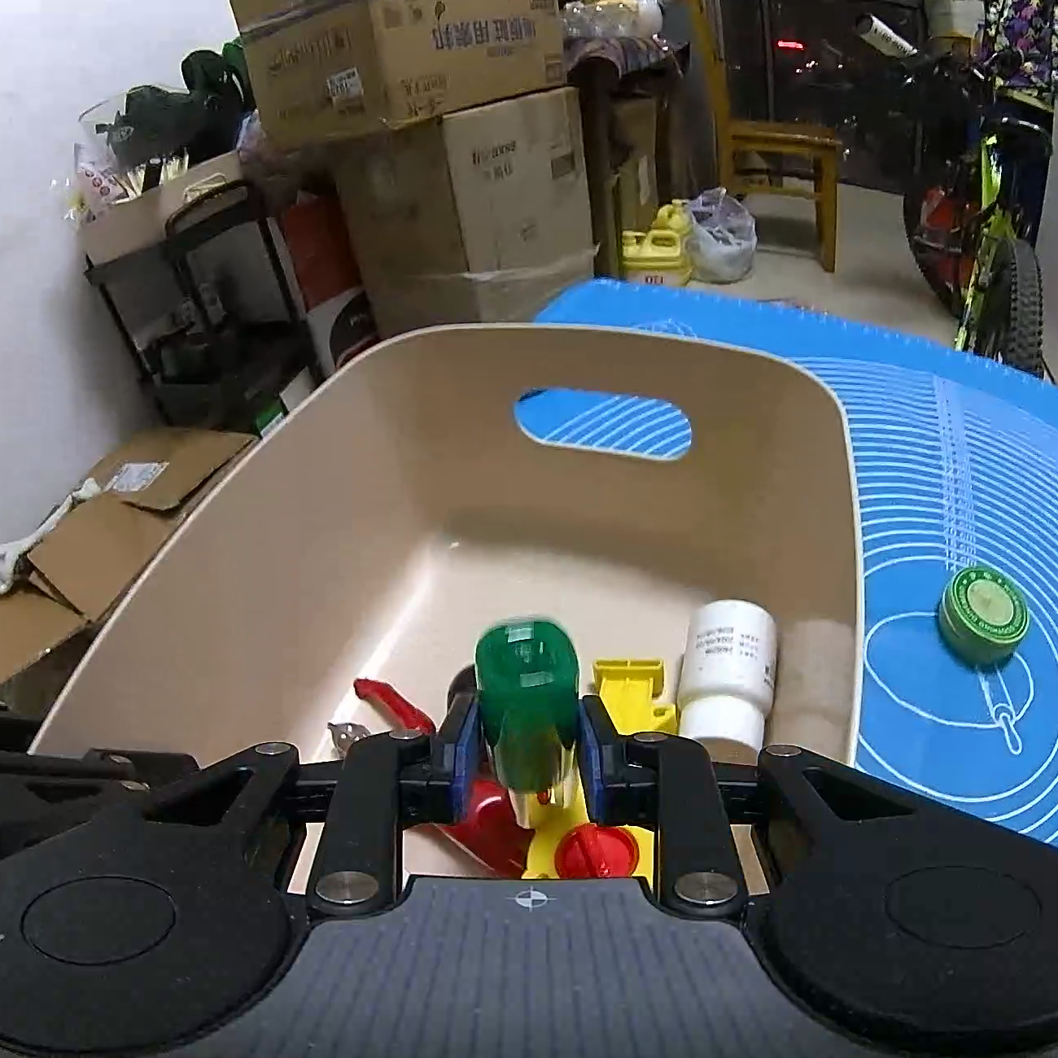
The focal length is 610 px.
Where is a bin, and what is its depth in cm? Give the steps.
Pixel: (401, 519)
Edges: (447, 327), (448, 683)
Size in the image = sqrt((448 - 447)^2 + (683 - 327)^2) = 356 px
Physical size ≈ 16.0 cm
Depth = focal length * physical size / size in the image = 610 * 16.0 / 356 = 27.4 cm
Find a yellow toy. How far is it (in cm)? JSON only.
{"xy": [568, 846], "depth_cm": 17.7}
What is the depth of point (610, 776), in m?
0.094
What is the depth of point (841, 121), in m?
1.997
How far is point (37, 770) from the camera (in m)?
0.115
